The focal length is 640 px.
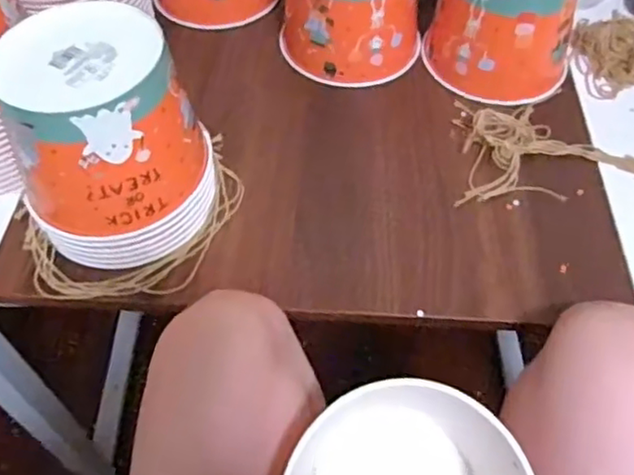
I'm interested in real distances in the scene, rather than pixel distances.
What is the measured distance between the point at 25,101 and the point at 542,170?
0.468 metres

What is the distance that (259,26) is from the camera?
76.5 centimetres

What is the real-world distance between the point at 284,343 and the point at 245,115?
276 millimetres

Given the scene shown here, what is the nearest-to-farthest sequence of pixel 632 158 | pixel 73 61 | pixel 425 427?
pixel 73 61 < pixel 425 427 < pixel 632 158

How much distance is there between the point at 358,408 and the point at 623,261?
26.9 centimetres

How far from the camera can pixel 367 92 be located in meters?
0.709

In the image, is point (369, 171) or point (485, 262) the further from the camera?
point (369, 171)

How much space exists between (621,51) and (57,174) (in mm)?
604

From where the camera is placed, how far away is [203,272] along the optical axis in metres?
0.579

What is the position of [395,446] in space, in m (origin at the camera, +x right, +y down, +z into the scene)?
(0.064, 0.168, 0.556)

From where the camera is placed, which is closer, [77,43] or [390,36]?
[77,43]

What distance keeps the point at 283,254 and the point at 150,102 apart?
0.192 metres

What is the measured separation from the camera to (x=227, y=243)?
59.6 centimetres

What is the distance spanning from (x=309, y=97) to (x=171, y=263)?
24.9 centimetres

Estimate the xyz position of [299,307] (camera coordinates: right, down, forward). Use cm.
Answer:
(-1.5, 5.7, 56.8)

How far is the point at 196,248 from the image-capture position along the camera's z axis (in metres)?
0.588

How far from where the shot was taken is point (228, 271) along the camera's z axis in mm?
583

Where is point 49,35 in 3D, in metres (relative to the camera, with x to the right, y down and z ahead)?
(-0.215, -0.163, 0.497)

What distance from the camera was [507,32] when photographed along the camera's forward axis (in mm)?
606

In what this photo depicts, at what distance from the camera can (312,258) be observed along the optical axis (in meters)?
0.593

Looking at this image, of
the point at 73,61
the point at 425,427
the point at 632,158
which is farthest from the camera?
the point at 632,158

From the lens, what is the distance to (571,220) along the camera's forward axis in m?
0.600

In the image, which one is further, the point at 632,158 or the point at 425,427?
the point at 632,158
